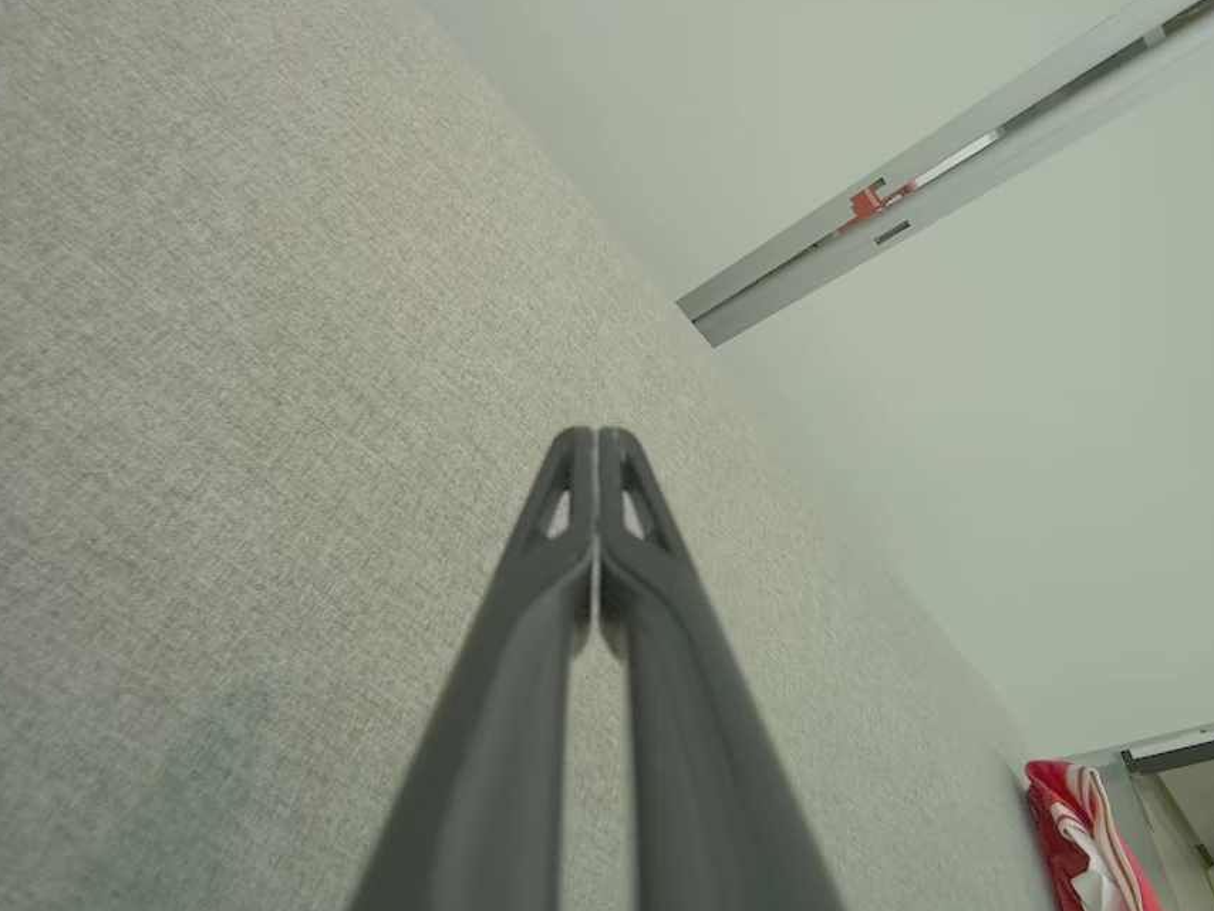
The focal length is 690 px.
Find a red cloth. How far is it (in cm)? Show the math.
Location: (1082, 866)
Opposite edges: (1051, 879), (1124, 844)
Size in the image = √((1124 − 1051)² + (879 − 844)²) = 81 px
Physical size ≈ 5.6 cm
Distance from the camera = focal length × physical size ÷ size in the image = 690 × 5.6 ÷ 81 = 47.7 cm
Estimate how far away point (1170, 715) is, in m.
1.025
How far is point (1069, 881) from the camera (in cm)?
47.0
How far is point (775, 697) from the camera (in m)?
0.299
